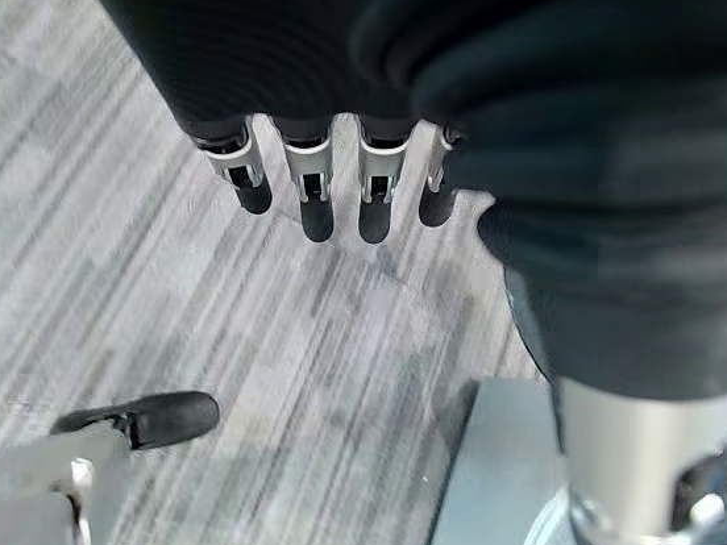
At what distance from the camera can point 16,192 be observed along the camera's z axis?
45.0cm

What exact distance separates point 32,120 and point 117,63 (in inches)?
4.75

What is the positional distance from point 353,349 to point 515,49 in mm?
593

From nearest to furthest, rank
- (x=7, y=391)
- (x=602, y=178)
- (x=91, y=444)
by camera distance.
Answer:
(x=602, y=178), (x=91, y=444), (x=7, y=391)

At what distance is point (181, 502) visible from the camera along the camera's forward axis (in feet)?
1.609

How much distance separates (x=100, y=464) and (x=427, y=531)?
1.740 ft

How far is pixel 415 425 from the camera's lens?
65.7 cm

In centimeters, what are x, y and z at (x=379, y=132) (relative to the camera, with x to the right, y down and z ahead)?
(0.4, -3.7, 11.0)

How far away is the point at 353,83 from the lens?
2.57 inches

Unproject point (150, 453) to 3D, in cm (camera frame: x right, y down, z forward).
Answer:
(-25.7, 21.9, 48.2)

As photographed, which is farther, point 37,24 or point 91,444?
point 37,24

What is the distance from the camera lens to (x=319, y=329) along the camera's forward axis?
1.961 ft

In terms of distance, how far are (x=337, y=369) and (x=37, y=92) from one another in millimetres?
501

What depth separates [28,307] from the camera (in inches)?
17.38

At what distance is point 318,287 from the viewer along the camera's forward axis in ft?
1.980

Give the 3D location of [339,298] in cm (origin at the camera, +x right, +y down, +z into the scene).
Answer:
(-3.7, 4.0, 61.8)

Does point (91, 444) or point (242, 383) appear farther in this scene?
point (242, 383)

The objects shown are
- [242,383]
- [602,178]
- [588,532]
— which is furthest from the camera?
[242,383]

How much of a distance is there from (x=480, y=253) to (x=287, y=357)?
405 mm

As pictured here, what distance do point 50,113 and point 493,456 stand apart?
732 millimetres

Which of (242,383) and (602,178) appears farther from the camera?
(242,383)

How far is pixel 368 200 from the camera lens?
0.168 metres

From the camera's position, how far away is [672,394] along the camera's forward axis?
0.187ft
